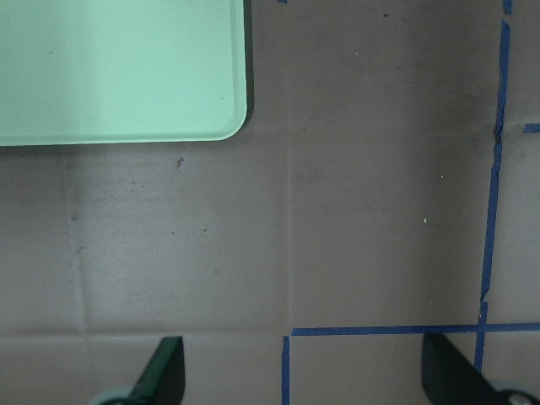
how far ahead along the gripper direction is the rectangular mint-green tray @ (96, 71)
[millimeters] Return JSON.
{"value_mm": 270}
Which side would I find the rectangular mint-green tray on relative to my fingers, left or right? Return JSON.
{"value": "left"}
